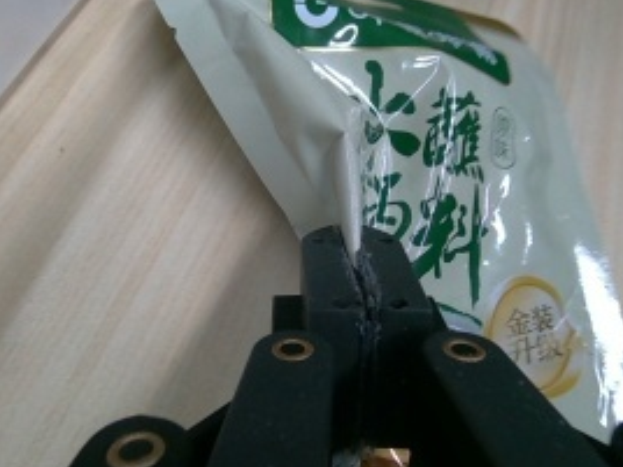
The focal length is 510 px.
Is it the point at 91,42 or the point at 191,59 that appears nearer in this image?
the point at 191,59

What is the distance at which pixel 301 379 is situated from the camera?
63mm

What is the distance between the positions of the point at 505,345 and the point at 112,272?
0.085m

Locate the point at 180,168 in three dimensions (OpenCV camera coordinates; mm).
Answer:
(-33, -16, 127)

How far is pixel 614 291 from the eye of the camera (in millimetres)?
140

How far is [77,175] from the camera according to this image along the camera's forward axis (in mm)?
120

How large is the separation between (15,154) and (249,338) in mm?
71

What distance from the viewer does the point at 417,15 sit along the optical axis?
0.137 metres

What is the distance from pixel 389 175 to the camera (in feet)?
0.361

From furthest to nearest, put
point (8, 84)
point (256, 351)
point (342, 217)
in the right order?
point (8, 84), point (342, 217), point (256, 351)

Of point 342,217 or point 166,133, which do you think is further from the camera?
point 166,133

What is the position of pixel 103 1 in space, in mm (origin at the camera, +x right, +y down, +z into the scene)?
(-60, -67, 145)

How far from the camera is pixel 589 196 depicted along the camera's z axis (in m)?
0.156

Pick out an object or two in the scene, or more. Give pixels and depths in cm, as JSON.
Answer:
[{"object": "pouch", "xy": [459, 168], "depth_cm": 11.5}]

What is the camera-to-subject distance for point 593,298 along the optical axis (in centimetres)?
12.2

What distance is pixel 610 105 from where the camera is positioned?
17.8cm

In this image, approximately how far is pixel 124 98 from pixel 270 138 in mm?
51
